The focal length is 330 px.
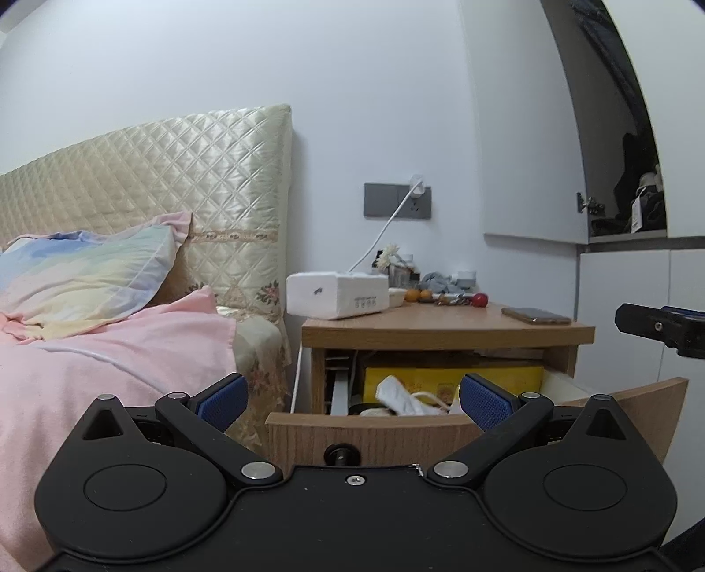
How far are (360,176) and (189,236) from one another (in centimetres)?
42.9

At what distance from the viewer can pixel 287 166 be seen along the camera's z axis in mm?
718

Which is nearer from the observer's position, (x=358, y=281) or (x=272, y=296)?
(x=358, y=281)

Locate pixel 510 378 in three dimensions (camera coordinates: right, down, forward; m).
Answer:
(0.211, 0.116, 0.411)

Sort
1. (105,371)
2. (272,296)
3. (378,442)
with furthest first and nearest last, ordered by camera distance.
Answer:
1. (272,296)
2. (105,371)
3. (378,442)

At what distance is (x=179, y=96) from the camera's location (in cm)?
73.0

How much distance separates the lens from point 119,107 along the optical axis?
28.17 inches

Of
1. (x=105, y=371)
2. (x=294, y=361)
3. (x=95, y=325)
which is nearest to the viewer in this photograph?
(x=105, y=371)

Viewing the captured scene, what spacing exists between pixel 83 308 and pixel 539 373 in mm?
655

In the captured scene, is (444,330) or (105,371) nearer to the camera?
(105,371)

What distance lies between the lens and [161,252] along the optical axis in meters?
0.544

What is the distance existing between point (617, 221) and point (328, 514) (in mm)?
983

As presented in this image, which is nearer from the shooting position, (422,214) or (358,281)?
(358,281)

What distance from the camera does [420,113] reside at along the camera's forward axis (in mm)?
770

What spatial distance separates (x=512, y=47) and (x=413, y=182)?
1.974 feet

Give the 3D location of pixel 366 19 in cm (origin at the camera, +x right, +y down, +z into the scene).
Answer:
(2.3, -83.8, 73.7)

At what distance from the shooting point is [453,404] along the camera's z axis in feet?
1.264

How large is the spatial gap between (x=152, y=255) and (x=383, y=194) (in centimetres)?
54.3

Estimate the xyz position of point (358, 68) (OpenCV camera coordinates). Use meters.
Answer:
(-0.001, -0.626, 0.752)

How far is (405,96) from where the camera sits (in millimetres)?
764

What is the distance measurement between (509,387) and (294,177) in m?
0.667

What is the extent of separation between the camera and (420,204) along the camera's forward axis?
30.92 inches

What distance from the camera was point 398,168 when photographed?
0.781 meters
